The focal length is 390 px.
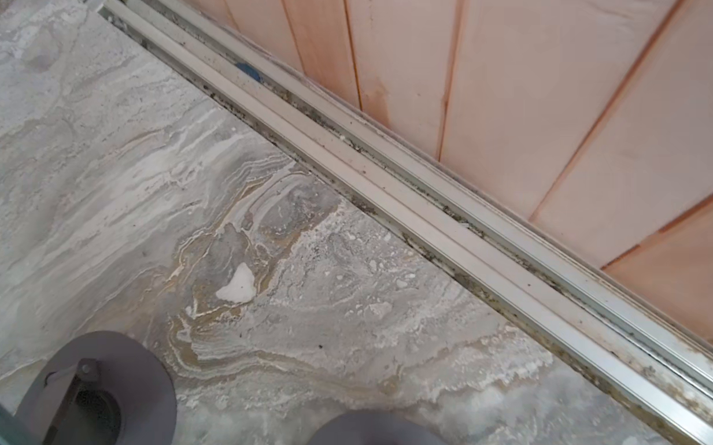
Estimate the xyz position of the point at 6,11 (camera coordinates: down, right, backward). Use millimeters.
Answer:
(-142, -252, -297)

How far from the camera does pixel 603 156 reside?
168 mm

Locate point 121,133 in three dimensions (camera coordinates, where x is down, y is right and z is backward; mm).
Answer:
(-50, -144, -248)

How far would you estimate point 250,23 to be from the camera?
30.4 cm

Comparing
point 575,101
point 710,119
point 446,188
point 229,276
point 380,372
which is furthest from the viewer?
point 446,188

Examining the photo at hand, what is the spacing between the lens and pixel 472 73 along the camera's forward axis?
0.188 metres

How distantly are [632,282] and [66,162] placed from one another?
0.341 m

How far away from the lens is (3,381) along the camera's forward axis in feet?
0.671

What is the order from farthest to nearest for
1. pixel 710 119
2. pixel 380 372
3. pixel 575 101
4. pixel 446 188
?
pixel 446 188, pixel 380 372, pixel 575 101, pixel 710 119

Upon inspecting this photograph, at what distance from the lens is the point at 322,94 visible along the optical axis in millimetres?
295

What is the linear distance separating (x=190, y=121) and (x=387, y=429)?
19.8 centimetres

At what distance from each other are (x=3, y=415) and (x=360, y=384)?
0.414 feet

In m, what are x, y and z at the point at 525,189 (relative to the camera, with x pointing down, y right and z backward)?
(-0.017, 0.097, -0.223)

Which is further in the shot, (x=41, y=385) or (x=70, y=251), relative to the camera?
(x=70, y=251)

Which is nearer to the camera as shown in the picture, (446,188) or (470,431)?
(470,431)

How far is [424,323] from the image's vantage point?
185mm

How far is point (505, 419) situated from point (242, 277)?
0.144m

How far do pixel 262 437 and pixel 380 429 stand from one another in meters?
0.059

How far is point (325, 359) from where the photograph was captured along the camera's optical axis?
0.186 meters

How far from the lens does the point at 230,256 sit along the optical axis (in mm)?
211

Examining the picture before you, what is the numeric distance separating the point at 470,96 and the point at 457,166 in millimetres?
61

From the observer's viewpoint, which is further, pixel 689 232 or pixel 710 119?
pixel 689 232

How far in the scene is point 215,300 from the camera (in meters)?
0.203
